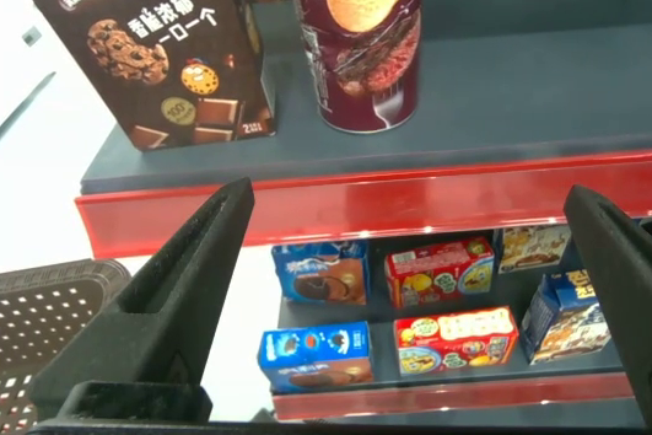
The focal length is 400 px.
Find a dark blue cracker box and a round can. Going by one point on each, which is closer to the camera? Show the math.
Dark blue cracker box: pixel (312, 359), depth ≈ 49.3 cm
Round can: pixel (359, 25), depth ≈ 20.1 cm
Compare the depths: 20.1 < 49.3
Answer: round can
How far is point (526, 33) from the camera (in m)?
0.319
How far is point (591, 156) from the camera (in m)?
0.235
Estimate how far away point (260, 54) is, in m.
0.239
